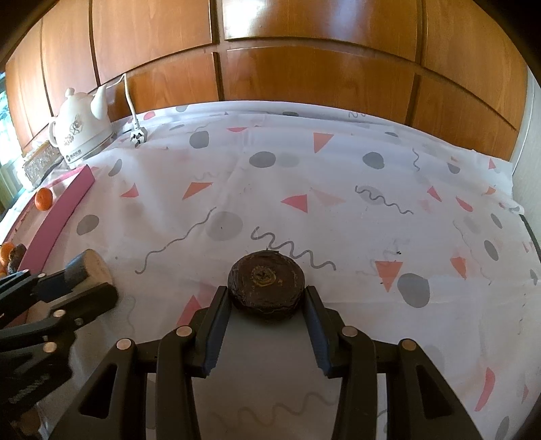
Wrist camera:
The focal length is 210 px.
(1) Edge to edge, how wide is the dark round fruit at 265,281?
A: 2 cm B: 3 cm C: 4 cm
Solution: C
(2) Tell me how far into the scene the dark round fruit at 265,281 sits, measured from the camera.
A: 7 cm B: 18 cm C: 11 cm
Solution: C
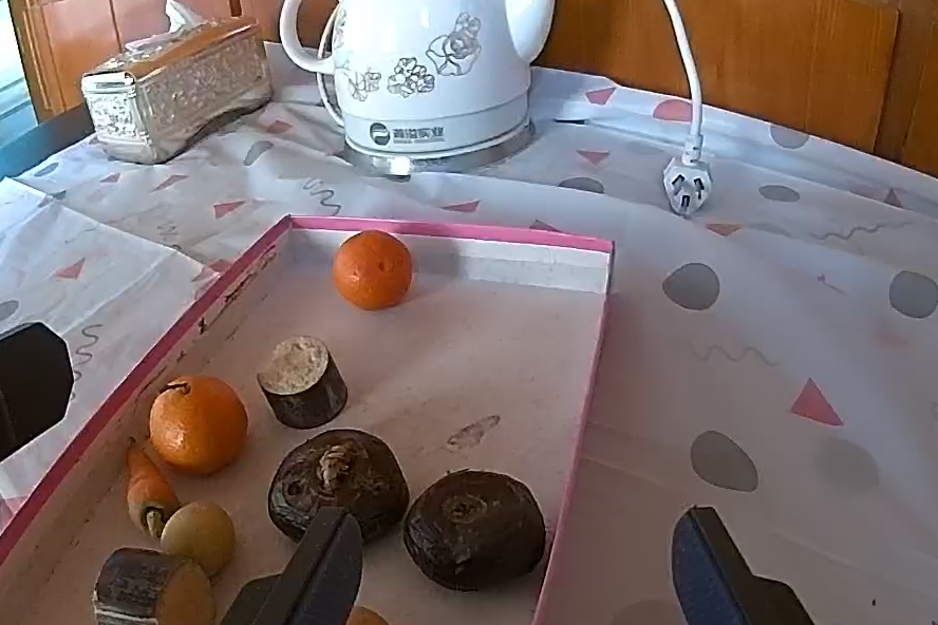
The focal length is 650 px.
(3) Edge to edge, how wide is the dark wrinkled fruit at 473,529?
A: 3 cm B: 6 cm C: 4 cm
Solution: C
(4) Tell me how far into the scene the dark wrinkled fruit at 473,529 sits, measured from the camera.
A: 35 cm B: 18 cm
Solution: B
